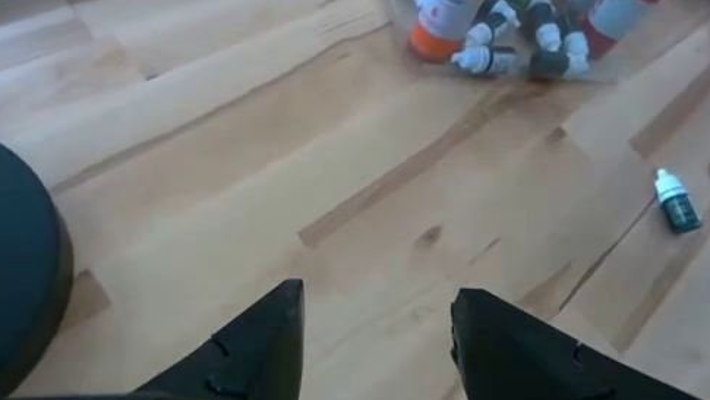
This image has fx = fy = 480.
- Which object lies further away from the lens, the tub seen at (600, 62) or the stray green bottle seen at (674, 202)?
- the tub
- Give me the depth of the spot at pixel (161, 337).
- 22.0 centimeters
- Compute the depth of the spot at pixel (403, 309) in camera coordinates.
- 26.0 centimeters
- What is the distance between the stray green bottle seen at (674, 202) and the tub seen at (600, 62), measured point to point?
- 13.2 centimeters
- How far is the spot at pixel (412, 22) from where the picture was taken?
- 37.8 centimeters
